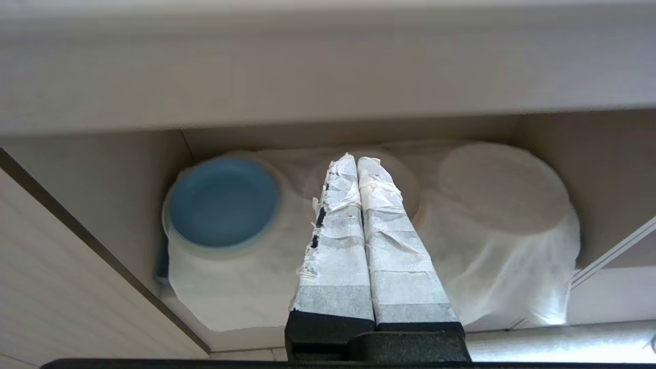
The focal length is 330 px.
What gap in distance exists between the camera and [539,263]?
1.956ft

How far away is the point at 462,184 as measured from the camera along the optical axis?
0.658 meters

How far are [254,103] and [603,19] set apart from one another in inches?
10.41

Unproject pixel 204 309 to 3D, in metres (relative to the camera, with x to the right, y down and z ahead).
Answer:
(-0.225, 0.221, 0.603)

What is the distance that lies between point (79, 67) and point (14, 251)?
31.6cm

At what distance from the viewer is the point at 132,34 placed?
0.719 feet

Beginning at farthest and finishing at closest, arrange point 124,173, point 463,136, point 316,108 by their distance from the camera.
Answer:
point 463,136 → point 124,173 → point 316,108

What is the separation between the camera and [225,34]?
222mm

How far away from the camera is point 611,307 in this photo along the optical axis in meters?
0.803

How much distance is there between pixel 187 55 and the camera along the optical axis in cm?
23.3

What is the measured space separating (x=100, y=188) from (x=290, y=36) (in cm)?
37.3

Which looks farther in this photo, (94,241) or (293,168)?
(293,168)

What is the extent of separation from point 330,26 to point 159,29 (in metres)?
0.113

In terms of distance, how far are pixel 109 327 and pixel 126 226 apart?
0.273 metres

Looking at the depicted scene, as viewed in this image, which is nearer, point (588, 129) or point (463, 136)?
point (588, 129)

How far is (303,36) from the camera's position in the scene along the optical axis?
22.7 cm

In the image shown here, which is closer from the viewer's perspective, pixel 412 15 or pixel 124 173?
pixel 412 15

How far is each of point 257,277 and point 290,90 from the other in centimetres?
39.0

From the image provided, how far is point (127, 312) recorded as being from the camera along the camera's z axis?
1.904 feet

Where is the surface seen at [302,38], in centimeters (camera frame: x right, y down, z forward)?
(-1.8, -10.2, 22.8)

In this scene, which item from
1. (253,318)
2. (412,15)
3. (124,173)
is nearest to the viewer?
(412,15)

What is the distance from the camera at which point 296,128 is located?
0.727 meters

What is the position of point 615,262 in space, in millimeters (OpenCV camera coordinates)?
(549, 143, 631)
